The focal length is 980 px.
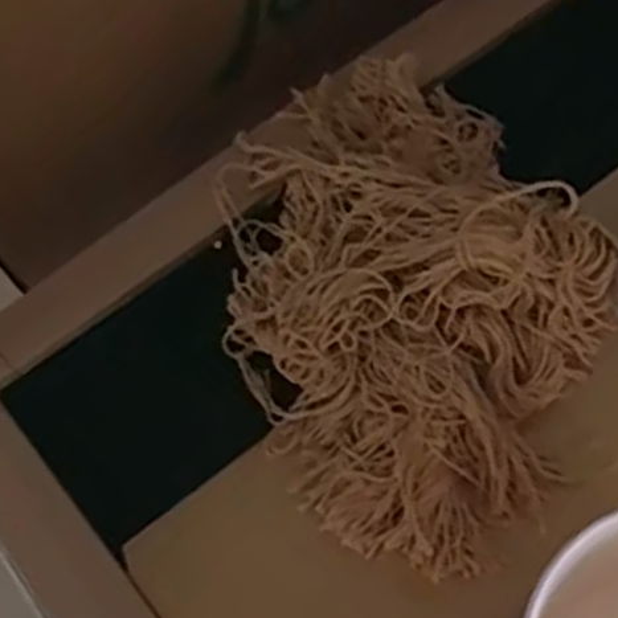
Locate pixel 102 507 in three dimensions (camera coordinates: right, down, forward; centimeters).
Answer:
(-14.6, 14.2, 71.7)

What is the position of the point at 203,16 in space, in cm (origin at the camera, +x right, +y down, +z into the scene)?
(-8.0, -22.6, 80.4)

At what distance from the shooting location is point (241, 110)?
2.881 ft

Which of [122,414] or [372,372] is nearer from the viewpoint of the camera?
[372,372]

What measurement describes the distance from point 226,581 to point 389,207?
9.91 inches

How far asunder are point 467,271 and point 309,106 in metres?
0.21

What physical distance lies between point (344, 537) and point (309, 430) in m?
0.07

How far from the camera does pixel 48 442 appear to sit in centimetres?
68.5

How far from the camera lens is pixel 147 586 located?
1.991 ft

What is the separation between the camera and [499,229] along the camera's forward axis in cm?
57.5

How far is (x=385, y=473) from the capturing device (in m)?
0.59

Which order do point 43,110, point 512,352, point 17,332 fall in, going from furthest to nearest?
1. point 43,110
2. point 17,332
3. point 512,352

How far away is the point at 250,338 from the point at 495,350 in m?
0.16

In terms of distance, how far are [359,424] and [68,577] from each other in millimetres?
265

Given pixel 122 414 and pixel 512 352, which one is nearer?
pixel 512 352

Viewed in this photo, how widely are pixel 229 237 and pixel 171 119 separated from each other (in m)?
0.21

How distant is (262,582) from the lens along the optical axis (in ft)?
1.98

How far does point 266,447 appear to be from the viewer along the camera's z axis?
0.62 metres

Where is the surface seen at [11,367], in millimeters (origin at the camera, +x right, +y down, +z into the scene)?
(-189, 39, 661)

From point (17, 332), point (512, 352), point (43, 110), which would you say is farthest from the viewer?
point (43, 110)

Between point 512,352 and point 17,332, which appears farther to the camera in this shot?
point 17,332

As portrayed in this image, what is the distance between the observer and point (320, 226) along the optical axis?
63.3 centimetres

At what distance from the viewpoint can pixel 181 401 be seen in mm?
720
